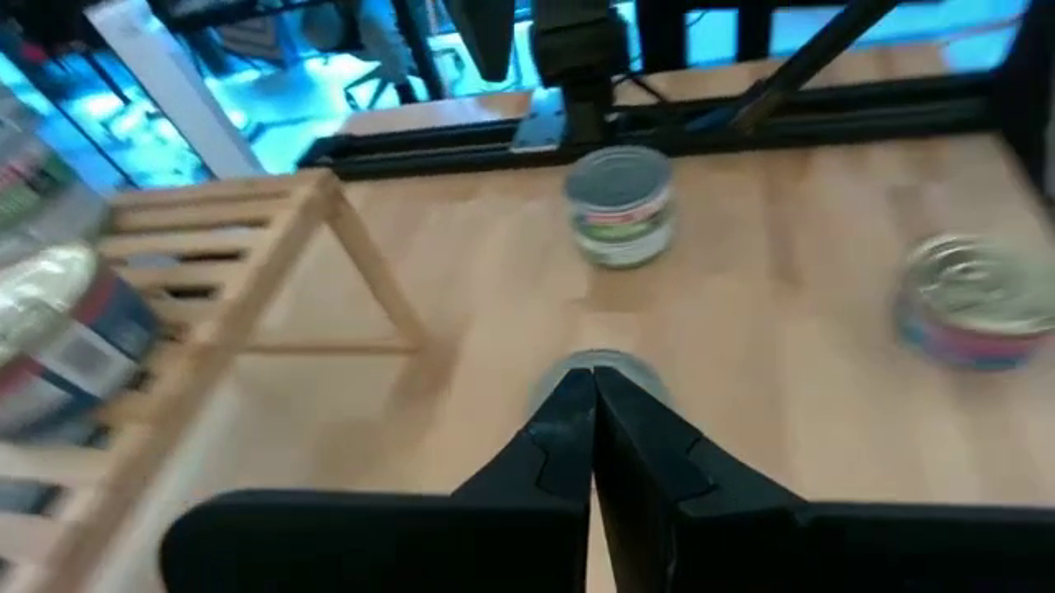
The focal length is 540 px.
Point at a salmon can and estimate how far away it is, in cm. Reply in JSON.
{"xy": [976, 303], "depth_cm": 29.5}
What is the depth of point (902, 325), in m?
0.335
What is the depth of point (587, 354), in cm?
38.2
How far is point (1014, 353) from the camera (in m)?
0.292
